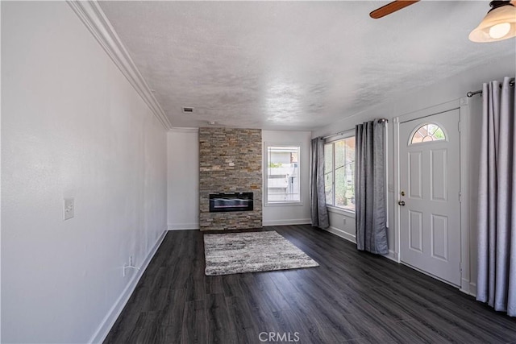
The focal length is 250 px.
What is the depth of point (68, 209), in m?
1.50
